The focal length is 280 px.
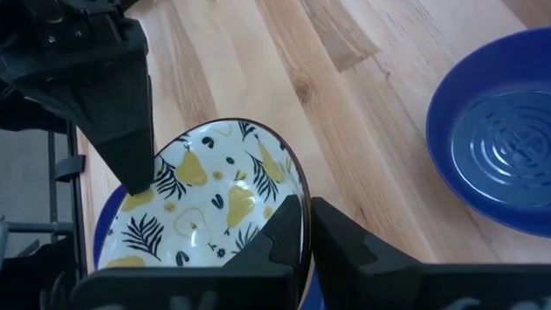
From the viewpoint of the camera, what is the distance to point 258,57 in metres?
0.30

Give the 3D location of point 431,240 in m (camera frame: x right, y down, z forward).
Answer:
(0.109, 0.060, 0.195)

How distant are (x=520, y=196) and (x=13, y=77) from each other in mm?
283

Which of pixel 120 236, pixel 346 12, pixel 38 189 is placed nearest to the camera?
pixel 120 236

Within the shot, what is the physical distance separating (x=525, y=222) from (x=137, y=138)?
21.9 cm

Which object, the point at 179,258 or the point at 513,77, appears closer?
the point at 179,258

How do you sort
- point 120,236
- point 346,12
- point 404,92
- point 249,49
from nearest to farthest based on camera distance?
1. point 120,236
2. point 404,92
3. point 346,12
4. point 249,49

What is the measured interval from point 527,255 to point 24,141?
8.112ft

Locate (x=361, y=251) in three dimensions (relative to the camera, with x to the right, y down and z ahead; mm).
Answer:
(19, 22, 64)

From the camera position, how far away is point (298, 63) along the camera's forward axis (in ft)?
0.90

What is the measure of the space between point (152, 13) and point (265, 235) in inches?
16.57

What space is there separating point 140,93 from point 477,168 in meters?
0.22

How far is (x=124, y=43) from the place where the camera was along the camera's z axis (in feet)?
0.48

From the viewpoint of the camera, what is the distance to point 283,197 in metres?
0.13

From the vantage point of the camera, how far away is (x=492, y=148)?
19.1cm

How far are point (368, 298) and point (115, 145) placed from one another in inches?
5.56

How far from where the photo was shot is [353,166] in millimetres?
230

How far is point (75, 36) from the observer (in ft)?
0.45

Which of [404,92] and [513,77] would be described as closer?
[513,77]

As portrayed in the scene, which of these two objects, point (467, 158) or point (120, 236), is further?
point (467, 158)

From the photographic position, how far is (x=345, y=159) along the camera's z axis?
23.4 centimetres

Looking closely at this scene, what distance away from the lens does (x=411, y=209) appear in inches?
8.05

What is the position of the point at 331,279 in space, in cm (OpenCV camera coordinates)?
(1.5, 3.3, 7.6)
